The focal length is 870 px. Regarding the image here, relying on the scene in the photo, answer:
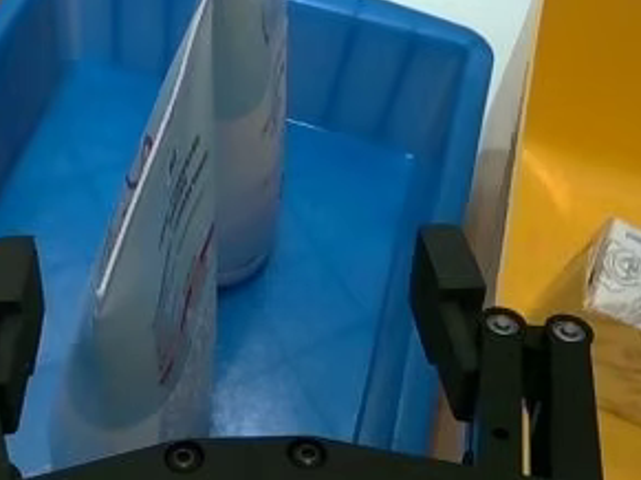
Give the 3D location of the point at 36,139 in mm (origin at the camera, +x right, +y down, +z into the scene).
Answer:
(-119, -42, 348)

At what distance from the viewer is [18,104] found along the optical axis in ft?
1.057

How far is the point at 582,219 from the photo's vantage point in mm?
380

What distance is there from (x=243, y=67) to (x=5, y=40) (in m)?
0.128

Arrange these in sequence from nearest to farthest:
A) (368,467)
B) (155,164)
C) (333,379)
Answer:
(368,467)
(155,164)
(333,379)

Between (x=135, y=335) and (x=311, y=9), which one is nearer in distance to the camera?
(x=135, y=335)

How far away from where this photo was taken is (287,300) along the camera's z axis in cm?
33.3

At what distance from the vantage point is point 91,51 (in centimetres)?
36.8

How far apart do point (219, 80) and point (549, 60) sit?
0.611ft

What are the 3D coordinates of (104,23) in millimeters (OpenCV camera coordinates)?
(-91, -92, 354)

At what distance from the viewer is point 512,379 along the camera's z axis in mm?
157

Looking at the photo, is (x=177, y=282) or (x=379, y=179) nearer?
(x=177, y=282)

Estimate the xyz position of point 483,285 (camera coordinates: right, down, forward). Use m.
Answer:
(0.031, 0.008, 0.173)

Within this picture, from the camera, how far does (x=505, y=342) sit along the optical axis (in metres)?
0.162

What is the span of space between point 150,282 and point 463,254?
0.214 feet

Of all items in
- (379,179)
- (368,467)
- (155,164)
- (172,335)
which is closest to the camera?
(368,467)

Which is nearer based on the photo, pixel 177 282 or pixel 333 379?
pixel 177 282

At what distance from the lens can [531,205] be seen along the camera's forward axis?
37.7cm

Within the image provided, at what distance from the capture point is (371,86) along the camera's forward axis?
34.9cm

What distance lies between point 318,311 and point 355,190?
5.8cm

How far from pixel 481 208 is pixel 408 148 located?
9.5 cm

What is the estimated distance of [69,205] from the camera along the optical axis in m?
0.335

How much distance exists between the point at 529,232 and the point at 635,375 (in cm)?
8.2
